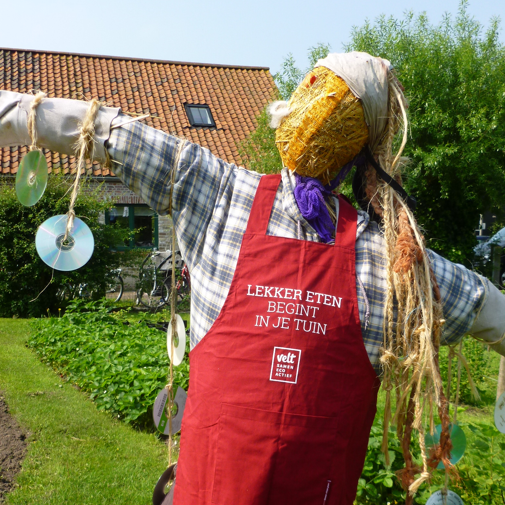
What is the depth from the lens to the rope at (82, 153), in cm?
142.5
